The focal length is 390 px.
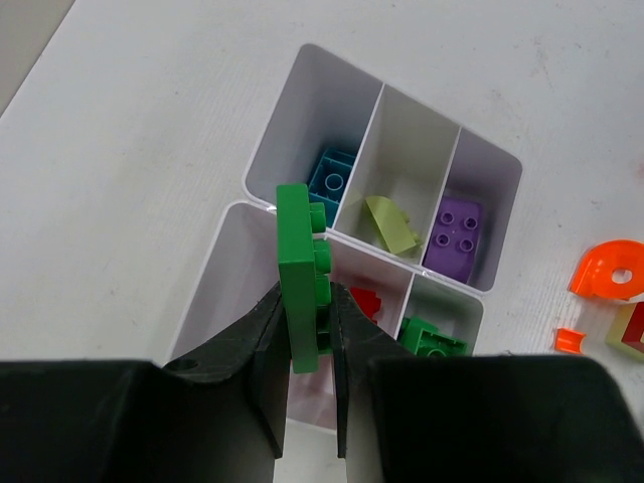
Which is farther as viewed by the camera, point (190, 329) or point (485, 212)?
point (485, 212)

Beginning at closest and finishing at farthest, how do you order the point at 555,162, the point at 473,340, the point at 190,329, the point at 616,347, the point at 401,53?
the point at 190,329 < the point at 473,340 < the point at 616,347 < the point at 555,162 < the point at 401,53

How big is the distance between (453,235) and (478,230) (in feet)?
0.056

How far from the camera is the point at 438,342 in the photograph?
0.248m

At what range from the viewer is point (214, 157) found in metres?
0.352

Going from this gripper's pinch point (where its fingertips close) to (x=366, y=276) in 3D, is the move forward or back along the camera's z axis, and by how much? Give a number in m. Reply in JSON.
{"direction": "forward", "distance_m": 0.119}

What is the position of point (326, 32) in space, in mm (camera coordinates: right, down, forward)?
(2, -204, 372)

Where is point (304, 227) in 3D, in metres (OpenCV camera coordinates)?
(-0.006, -0.005, 0.110)

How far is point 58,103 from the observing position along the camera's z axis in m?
0.383

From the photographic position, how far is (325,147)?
12.08 inches

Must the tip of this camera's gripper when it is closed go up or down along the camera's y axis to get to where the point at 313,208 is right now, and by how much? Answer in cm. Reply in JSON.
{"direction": "up", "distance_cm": 2.8}

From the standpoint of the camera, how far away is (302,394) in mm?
262

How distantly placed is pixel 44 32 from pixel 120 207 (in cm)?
21.5

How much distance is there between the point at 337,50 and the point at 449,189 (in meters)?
0.173

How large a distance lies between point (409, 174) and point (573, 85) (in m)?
0.168

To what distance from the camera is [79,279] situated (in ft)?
1.103

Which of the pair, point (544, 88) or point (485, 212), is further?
point (544, 88)

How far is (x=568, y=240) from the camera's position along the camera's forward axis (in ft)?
1.001

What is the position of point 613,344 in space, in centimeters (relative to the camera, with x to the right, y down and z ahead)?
(20.8, 7.0, 28.0)

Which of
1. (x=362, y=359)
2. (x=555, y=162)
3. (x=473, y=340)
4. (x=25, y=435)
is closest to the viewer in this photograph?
(x=25, y=435)

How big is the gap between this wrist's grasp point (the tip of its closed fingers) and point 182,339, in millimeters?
74

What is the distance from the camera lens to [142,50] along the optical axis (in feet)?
1.274

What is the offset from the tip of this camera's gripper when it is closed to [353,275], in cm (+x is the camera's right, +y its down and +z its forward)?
(2.6, 0.4, 12.9)

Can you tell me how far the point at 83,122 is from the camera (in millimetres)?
375

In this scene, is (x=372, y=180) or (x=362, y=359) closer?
(x=362, y=359)

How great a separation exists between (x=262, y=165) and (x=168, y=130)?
20.2 cm

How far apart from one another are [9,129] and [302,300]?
42.2cm
